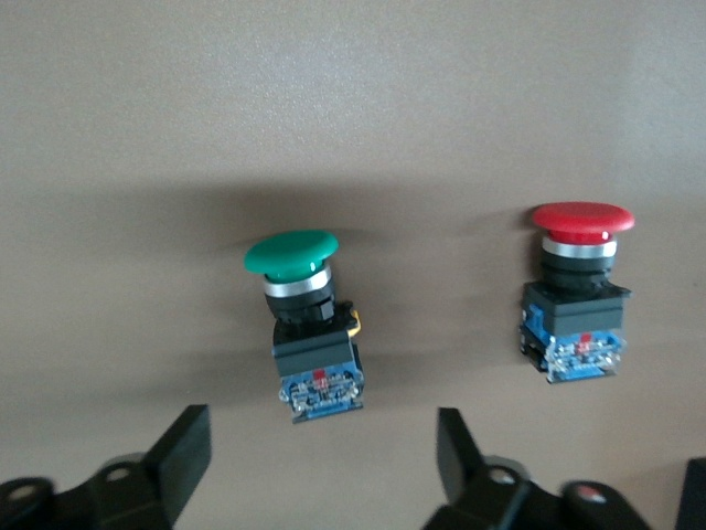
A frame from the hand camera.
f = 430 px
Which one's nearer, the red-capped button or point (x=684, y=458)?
red-capped button
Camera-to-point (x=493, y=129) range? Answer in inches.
7.5
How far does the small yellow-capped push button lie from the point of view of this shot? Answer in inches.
Can't see any small yellow-capped push button
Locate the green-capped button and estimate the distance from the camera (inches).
(x=303, y=320), 7.1 in
